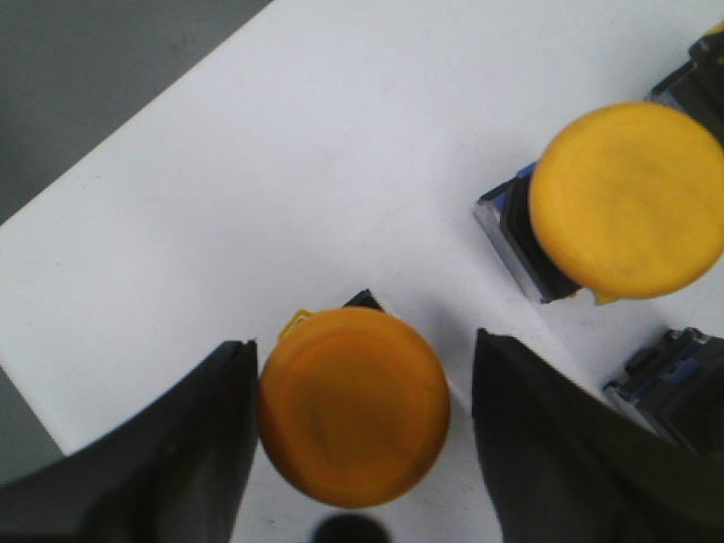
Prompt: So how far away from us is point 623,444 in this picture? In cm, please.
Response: 7.8 centimetres

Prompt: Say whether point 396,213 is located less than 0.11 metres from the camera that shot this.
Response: no

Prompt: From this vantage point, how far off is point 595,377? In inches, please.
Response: 6.9 inches

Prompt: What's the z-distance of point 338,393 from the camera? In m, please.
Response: 0.107 metres

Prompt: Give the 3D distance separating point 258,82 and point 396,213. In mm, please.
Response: 65 millimetres

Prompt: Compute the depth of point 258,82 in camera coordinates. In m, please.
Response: 0.190 metres

